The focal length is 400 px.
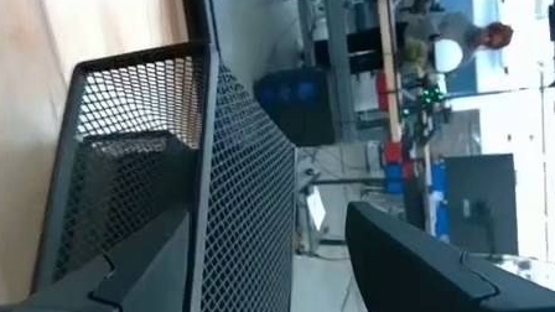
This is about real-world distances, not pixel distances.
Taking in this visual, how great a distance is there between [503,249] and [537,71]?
5.004 feet

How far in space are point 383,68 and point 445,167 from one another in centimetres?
82.4

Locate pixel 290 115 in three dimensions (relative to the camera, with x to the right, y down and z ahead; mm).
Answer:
(77, -262, 2642)

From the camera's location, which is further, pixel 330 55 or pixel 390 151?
pixel 390 151

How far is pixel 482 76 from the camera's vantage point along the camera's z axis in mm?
3528

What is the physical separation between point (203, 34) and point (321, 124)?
7.541 feet

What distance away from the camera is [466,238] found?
281.9cm

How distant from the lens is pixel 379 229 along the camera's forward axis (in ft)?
0.291

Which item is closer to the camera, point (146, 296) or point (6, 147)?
point (146, 296)

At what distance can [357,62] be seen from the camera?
2.877 m

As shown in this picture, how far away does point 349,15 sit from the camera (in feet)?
9.685

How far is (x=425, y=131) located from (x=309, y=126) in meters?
1.088

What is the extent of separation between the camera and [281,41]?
3213 mm

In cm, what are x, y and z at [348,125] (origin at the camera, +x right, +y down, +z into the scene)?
(45.5, -19.8, 267.7)

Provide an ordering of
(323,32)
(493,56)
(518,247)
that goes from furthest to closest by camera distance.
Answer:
(493,56), (323,32), (518,247)

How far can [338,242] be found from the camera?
3540 mm

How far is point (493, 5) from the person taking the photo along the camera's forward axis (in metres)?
3.384

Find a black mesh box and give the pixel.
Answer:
(167, 170)
